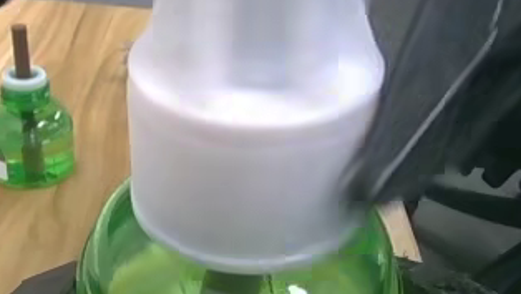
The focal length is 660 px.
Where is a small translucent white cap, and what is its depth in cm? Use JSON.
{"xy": [254, 82], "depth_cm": 5.6}
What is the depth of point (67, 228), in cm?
29.0
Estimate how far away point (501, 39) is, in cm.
6.2
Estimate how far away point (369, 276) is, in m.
0.07
